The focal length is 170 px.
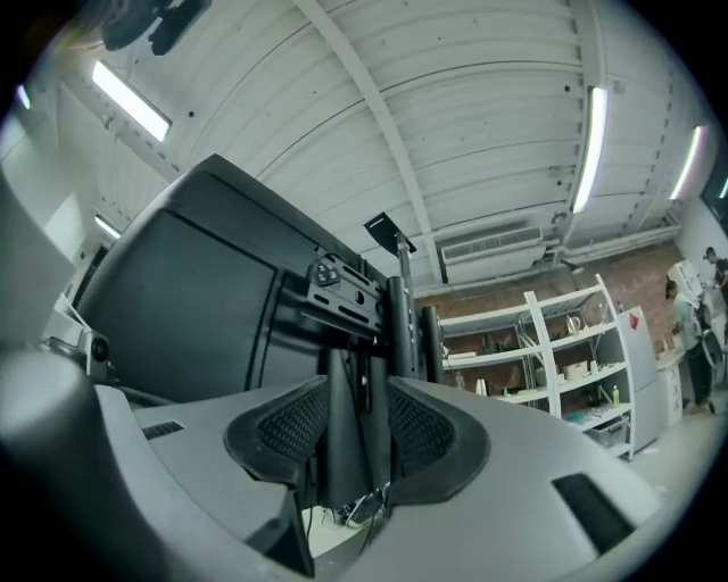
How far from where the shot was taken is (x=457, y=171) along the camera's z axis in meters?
1.26

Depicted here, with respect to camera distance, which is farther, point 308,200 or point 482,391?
point 308,200

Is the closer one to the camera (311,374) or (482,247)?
(311,374)

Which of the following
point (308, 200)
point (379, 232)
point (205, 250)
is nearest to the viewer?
point (205, 250)

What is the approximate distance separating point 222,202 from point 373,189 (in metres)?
1.56

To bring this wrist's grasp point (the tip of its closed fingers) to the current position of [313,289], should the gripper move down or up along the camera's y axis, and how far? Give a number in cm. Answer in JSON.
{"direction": "up", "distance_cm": 6.2}

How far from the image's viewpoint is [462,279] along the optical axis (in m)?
2.23

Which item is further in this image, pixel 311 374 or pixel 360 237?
pixel 360 237

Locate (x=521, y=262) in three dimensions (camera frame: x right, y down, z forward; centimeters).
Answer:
(207.5, -42.6, 175.1)

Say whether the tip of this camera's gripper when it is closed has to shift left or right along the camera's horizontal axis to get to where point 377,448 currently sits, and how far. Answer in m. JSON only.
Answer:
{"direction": "right", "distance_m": 0.039}

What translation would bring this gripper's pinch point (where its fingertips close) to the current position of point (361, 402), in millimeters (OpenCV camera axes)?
(6, 164, 207)

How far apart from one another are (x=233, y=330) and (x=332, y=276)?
0.18 metres

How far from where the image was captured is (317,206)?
1.72m

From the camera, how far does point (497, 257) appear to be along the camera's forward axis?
1.75 meters

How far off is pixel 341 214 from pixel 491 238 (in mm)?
1723

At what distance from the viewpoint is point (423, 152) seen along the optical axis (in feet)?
3.87

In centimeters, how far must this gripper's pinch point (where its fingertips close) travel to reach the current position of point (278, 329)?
22.6

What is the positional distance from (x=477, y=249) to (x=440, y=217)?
57.2 centimetres

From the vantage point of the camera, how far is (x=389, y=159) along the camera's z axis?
1261mm

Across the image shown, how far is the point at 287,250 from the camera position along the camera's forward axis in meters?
0.36

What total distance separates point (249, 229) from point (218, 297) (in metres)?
0.16

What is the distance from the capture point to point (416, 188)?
132.7 cm

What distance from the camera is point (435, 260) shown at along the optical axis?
2.11m

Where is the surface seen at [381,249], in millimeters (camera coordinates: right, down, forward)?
(264, -602, 2244)

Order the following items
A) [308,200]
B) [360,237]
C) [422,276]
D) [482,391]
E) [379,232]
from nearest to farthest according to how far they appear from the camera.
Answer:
1. [379,232]
2. [482,391]
3. [308,200]
4. [360,237]
5. [422,276]

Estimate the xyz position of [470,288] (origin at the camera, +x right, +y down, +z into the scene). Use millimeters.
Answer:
(1636, -99, 2353)

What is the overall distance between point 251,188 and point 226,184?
0.239 feet
